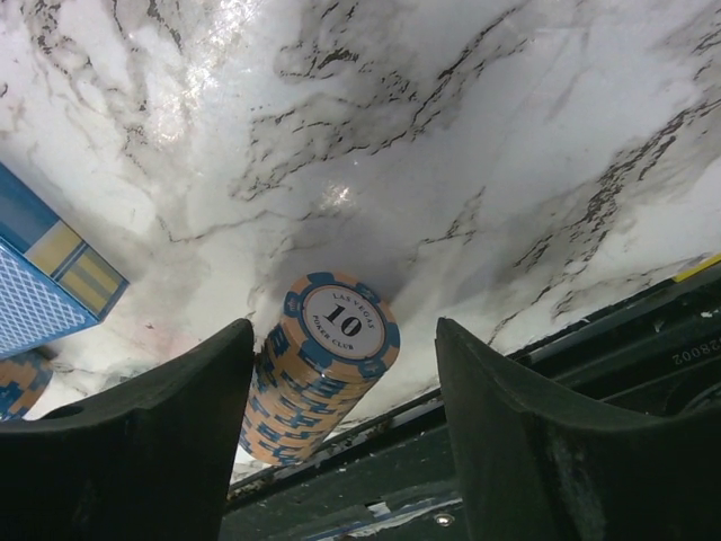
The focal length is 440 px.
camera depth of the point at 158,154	12.9cm
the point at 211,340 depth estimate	12.2cm
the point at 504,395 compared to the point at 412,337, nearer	The point at 504,395
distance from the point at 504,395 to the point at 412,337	8.9cm
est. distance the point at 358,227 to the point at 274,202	2.7cm
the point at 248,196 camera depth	13.6cm
